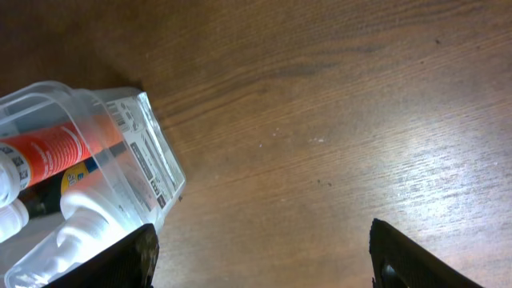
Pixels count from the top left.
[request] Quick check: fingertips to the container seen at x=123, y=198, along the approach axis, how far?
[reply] 67 mm or so.
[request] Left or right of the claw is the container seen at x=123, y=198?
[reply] For the container seen at x=123, y=198, it's left.
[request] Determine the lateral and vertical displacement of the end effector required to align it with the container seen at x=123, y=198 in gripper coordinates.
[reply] Move the gripper 86 mm left and 33 mm down.
